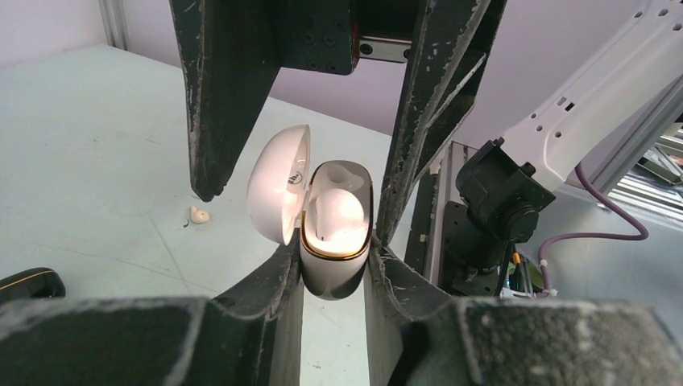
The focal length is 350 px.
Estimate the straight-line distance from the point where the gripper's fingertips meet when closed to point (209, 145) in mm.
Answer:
63

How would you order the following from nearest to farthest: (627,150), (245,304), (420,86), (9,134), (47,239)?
(245,304) → (420,86) → (47,239) → (9,134) → (627,150)

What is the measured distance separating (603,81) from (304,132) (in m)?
0.305

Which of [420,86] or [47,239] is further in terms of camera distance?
[47,239]

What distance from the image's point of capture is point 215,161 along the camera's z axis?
0.421 feet

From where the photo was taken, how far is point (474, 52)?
128 millimetres

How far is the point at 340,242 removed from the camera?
0.102 meters

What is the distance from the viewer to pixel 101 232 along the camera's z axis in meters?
0.362

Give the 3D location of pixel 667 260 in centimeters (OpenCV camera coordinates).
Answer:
(49.8, 10.2, 52.9)

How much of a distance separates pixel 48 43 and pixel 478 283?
32.19 inches

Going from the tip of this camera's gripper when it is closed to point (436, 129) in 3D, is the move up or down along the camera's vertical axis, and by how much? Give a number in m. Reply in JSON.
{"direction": "up", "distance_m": 0.044}

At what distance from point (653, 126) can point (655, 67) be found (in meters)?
0.375

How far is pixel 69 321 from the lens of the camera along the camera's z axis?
3.3 centimetres

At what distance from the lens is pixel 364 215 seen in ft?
0.364

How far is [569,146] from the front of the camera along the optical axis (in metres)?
0.313

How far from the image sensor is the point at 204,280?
0.344 metres

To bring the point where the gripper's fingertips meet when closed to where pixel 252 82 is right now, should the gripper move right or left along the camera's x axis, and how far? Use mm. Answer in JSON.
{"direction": "left", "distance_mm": 36}

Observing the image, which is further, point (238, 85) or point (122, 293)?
point (122, 293)

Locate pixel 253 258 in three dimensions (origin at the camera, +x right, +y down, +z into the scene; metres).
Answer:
(-0.099, 0.071, 0.377)

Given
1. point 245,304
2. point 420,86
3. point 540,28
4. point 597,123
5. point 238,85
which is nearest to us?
point 245,304

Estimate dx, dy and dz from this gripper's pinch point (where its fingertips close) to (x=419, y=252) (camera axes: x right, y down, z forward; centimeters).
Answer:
(9.9, 5.7, 29.7)

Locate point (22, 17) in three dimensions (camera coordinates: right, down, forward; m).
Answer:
(-0.532, -0.293, 0.571)

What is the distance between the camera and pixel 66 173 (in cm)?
41.5

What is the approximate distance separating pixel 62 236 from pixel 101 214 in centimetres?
4.2

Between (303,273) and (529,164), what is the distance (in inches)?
11.56

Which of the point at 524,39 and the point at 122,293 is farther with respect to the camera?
the point at 524,39

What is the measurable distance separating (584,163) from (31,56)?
101.1 centimetres
